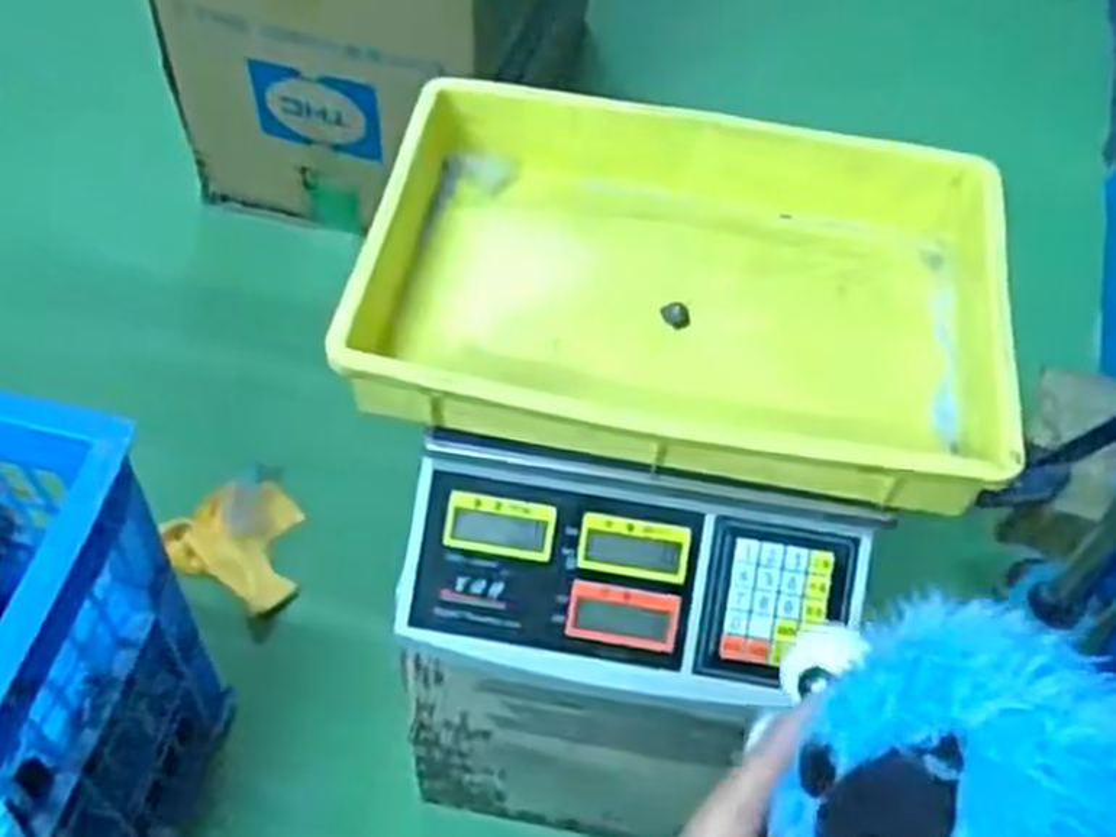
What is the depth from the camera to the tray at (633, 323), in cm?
67.4
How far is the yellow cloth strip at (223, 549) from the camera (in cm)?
111.3
